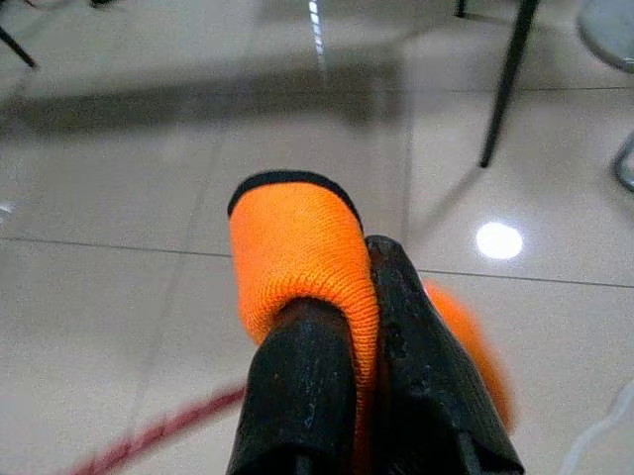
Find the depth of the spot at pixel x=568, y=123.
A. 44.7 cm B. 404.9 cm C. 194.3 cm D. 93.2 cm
D.
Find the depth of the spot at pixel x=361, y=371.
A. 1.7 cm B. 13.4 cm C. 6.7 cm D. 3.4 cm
C.
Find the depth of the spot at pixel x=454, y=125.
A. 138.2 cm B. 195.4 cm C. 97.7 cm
C.
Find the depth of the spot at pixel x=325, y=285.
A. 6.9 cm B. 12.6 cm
A.
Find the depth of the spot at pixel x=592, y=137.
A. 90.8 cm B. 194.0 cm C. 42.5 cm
A.
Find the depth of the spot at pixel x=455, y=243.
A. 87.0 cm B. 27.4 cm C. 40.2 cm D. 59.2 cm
A.
